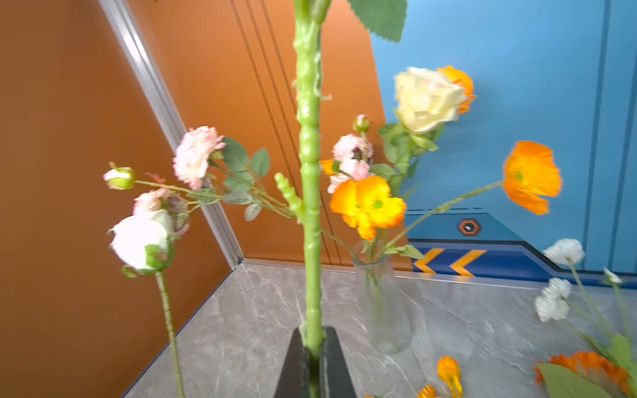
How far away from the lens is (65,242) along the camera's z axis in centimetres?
59.6

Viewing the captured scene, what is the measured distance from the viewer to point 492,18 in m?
0.416

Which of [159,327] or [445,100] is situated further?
[159,327]

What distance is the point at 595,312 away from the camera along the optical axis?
0.491 m

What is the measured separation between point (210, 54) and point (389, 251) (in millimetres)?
600

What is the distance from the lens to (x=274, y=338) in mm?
644

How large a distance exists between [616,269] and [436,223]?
0.314 metres

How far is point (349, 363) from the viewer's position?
1.786 ft

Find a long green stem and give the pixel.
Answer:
(310,162)

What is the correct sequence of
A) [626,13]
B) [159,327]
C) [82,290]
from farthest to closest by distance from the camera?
[159,327] > [82,290] > [626,13]

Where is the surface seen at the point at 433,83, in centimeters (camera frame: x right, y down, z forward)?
(11.1, -10.5, 26.1)

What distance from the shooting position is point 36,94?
1.814 feet

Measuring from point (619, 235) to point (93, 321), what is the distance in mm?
1092

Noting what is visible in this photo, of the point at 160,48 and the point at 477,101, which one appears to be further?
the point at 160,48

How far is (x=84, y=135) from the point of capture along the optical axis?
2.051 feet

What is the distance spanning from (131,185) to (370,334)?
1.579 feet

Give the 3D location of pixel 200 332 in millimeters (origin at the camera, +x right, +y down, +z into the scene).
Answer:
(-310, 328, 726)

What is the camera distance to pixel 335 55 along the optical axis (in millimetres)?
537
